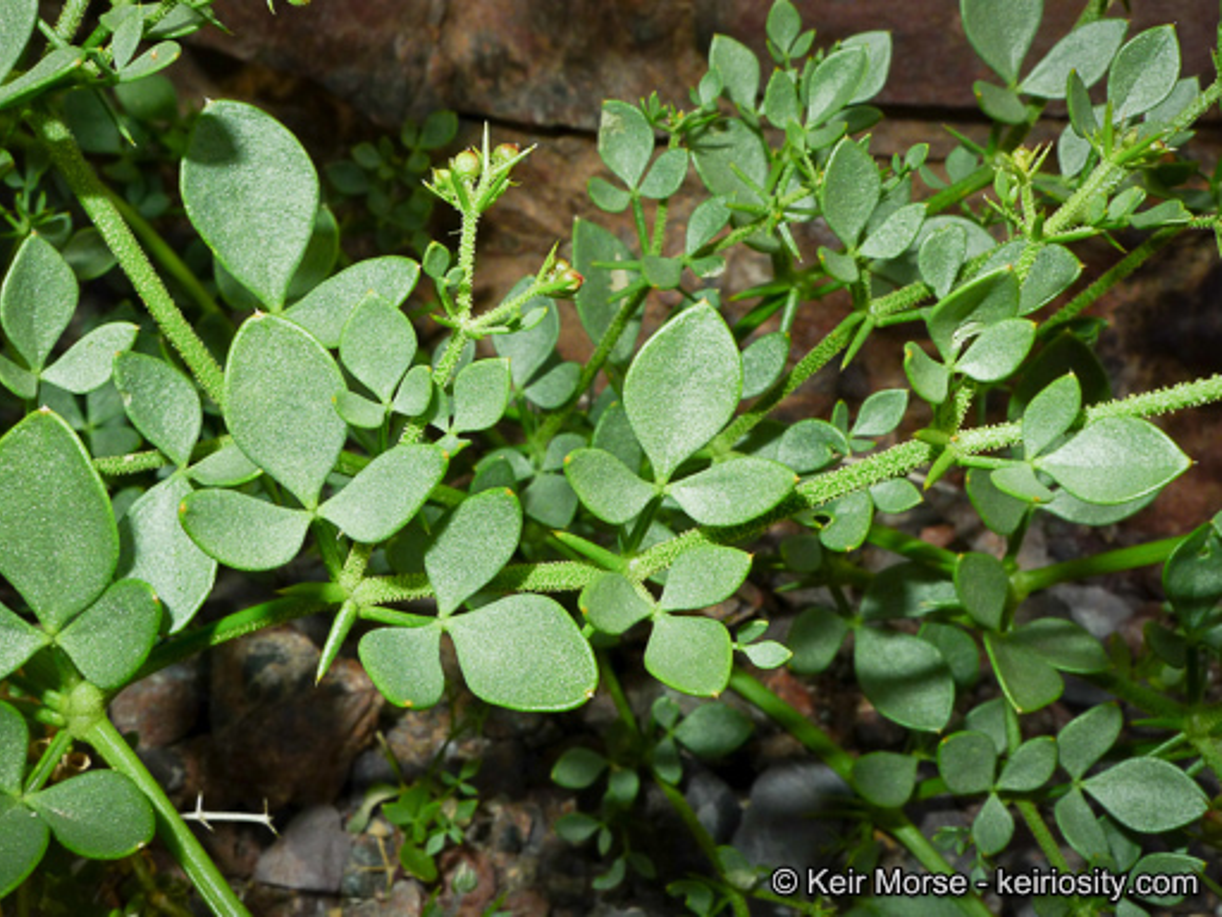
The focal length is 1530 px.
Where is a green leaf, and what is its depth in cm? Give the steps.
Position in the image: (46, 519)
Endpoints: (20, 421), (70, 619)
Size in pixels = sqrt((70 - 20)^2 + (619 - 421)^2) = 204 px
True size ≈ 1.3 cm
Distance from the camera = focal length * true size / size in pixels = 1530 * 1.3 / 204 = 9.8 cm
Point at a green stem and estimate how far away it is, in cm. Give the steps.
Position in the image: (127, 249)
Endpoints: (36, 108), (223, 399)
Size in pixels = sqrt((223 - 36)^2 + (399 - 108)^2) = 346 px
True size ≈ 2.6 cm
Distance from the camera = focal length * true size / size in pixels = 1530 * 2.6 / 346 = 11.5 cm
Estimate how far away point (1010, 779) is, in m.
0.146
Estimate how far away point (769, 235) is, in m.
0.138
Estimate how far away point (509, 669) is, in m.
0.102
